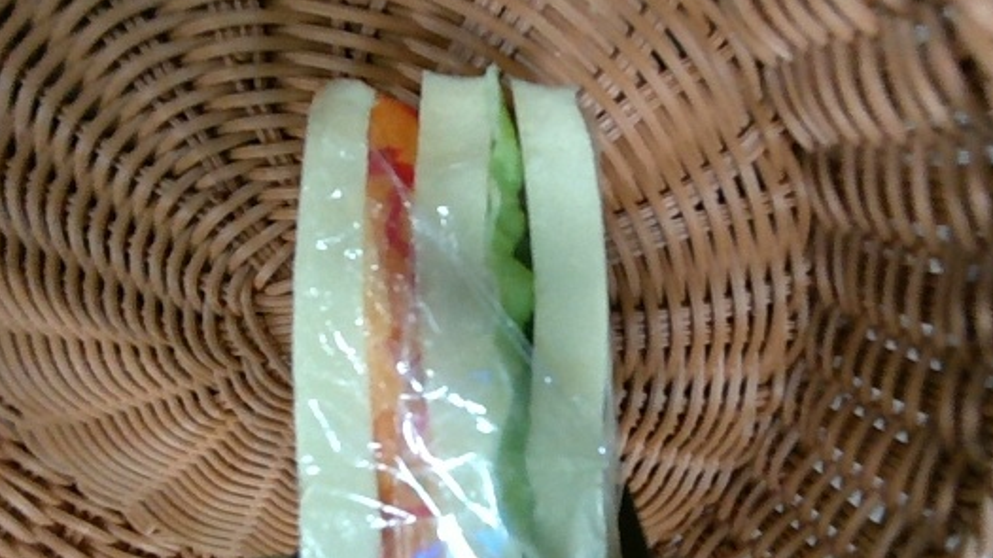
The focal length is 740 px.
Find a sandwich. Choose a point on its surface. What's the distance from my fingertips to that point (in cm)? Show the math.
Where the fingertips would meet: pixel (487, 517), depth ≈ 16.3 cm
Sandwich: pixel (451, 386), depth ≈ 10.4 cm
Ahead = object depth - fingertip depth = 10.4 - 16.3 = -5.9 cm
Right of the fingertips ≈ -0.1 cm
Down from the fingertips ≈ -3.8 cm
Straight-line distance = sqrt(ahead^2 + right^2 + down^2) = sqrt((-5.9)^2 + (-0.1)^2 + (-3.8)^2) = 7.0 cm
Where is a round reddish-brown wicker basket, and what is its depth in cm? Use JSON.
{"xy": [840, 197], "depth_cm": 14.5}
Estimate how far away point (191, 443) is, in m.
0.200
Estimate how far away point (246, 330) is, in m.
0.179
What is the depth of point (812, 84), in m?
0.132
